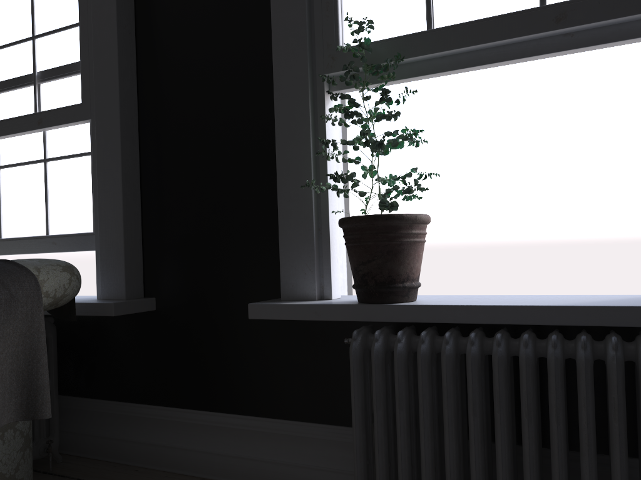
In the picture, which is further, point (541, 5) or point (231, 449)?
point (231, 449)

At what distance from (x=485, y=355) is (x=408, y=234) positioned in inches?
20.6

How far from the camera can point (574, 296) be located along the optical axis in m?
2.17

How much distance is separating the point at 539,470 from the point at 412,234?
936 mm

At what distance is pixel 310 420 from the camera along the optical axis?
2.59 metres

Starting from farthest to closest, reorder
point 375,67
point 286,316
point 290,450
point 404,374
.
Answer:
1. point 290,450
2. point 286,316
3. point 375,67
4. point 404,374

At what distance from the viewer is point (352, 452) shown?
2.48 meters

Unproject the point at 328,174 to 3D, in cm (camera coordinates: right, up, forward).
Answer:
(3, 28, 206)

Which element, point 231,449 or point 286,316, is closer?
point 286,316

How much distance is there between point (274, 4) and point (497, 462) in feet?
6.87

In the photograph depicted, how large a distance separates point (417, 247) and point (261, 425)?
1.21m

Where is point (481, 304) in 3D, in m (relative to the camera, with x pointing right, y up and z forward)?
(0.58, -0.19, 2.00)

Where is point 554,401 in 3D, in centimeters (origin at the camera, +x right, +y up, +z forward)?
(75, -48, 178)

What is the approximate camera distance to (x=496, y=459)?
1.87 m

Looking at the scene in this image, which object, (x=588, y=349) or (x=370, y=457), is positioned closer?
(x=588, y=349)

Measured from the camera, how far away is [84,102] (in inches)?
121

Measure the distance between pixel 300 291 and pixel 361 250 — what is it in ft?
1.44

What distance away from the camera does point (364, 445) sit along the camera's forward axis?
209 cm

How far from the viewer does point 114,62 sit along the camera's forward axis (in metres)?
2.92

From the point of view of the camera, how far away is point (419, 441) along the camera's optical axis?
2169 millimetres

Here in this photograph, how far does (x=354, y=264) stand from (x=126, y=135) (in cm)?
154

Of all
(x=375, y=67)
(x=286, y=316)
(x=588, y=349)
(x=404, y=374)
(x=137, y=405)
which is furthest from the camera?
(x=137, y=405)

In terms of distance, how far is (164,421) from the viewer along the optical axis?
9.66 ft
